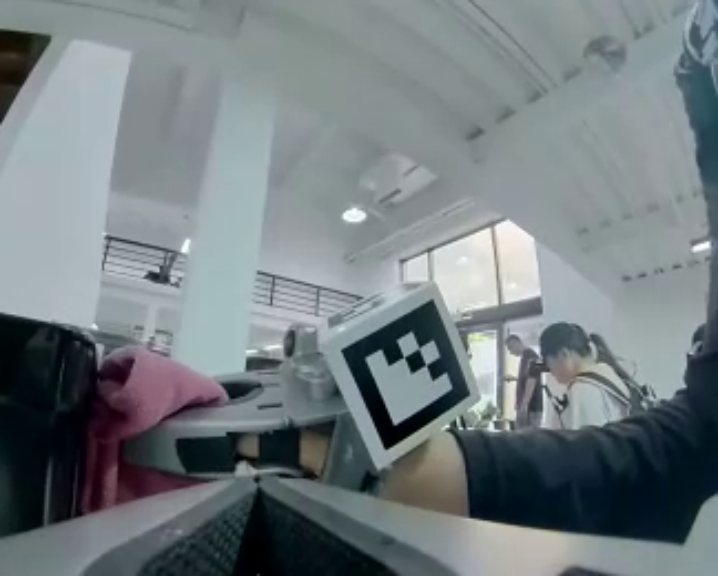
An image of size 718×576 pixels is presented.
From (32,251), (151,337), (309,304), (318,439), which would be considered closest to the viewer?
(318,439)

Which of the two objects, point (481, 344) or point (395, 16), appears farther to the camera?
point (481, 344)

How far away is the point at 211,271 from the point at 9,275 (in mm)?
1102

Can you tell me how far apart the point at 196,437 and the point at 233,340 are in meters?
0.868

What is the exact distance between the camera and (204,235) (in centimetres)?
97.2

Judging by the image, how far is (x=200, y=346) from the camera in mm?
885

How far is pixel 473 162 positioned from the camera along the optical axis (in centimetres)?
228.1

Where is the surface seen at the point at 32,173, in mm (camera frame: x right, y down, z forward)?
(-1434, -583, 1021)

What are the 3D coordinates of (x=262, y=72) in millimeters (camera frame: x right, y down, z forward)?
(-367, -966, 1314)

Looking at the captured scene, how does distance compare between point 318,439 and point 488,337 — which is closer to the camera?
point 318,439

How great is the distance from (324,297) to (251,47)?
672.0cm

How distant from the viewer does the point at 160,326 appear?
5.789 m

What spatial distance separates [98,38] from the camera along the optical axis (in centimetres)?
106.3

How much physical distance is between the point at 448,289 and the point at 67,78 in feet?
22.602

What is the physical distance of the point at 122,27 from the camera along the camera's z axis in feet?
3.484

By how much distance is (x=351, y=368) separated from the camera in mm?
147

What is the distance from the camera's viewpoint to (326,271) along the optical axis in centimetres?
781.7

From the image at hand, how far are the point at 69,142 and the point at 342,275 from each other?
6776 millimetres

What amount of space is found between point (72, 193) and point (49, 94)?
3.220 ft

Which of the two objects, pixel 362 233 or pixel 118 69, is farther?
pixel 362 233

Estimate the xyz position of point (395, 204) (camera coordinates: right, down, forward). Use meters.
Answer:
(0.788, -1.725, 7.166)

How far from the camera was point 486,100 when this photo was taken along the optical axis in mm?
2004

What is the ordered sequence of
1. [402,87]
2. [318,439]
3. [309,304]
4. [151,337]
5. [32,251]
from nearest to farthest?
1. [318,439]
2. [32,251]
3. [402,87]
4. [151,337]
5. [309,304]
